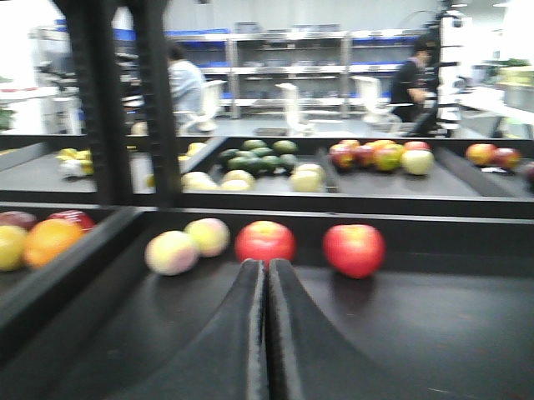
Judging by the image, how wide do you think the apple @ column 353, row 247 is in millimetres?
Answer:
103 millimetres
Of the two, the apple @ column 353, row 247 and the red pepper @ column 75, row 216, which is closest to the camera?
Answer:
The apple is closest.
